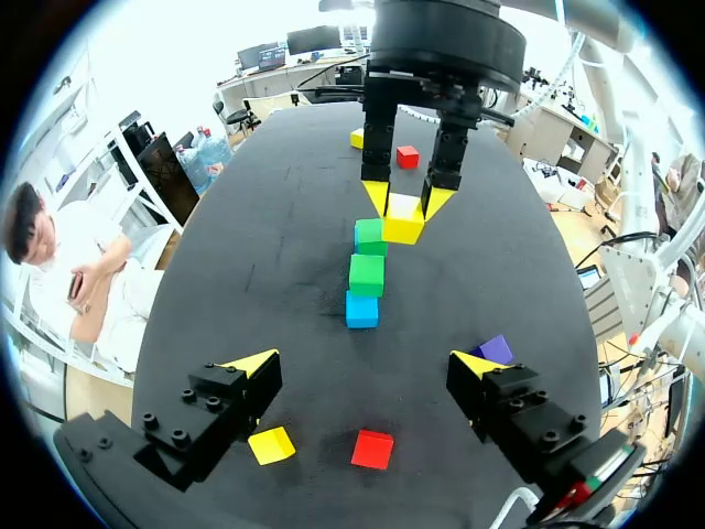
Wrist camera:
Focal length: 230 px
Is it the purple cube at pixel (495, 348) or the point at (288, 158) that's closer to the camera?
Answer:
The purple cube at pixel (495, 348) is nearer the lens.
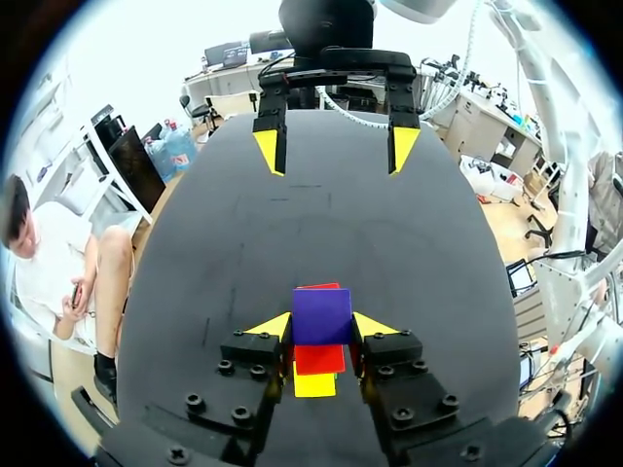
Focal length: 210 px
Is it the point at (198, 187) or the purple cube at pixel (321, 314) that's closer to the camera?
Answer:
The purple cube at pixel (321, 314) is nearer the lens.
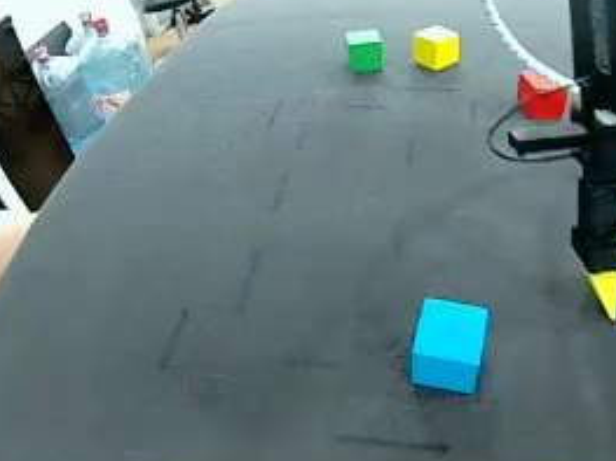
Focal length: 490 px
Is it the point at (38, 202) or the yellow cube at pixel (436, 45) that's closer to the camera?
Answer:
The yellow cube at pixel (436, 45) is nearer the lens.
